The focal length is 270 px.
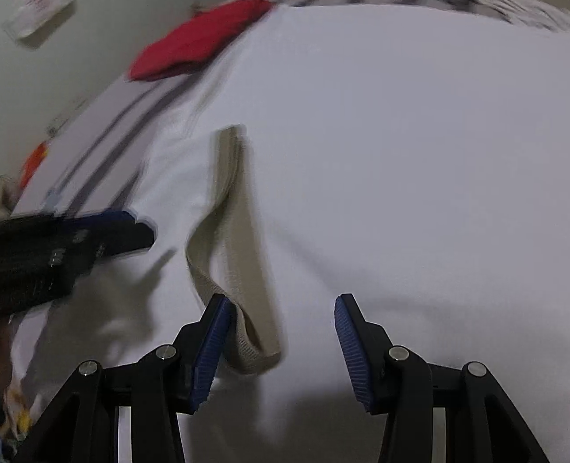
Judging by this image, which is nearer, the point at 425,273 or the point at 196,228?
the point at 425,273

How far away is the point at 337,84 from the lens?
20.9 cm

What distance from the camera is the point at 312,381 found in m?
0.110

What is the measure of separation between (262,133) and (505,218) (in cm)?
17.8

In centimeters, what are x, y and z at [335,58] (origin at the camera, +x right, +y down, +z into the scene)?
(5.2, -17.7, 23.6)

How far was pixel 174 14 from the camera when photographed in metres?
1.361

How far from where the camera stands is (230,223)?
0.158m

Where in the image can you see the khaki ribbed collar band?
(236,242)

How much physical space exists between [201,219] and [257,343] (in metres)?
0.080

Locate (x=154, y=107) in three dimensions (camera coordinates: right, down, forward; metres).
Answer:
(-0.174, -0.166, 0.309)

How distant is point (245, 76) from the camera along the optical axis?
0.262 metres

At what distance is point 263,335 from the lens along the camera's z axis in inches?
4.83

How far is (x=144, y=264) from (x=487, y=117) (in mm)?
272

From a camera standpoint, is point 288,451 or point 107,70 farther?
point 107,70

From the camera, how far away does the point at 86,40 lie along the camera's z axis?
3.256 feet

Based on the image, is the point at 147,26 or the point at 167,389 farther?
the point at 147,26

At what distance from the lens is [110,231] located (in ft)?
0.431

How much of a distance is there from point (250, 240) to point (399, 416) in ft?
0.389
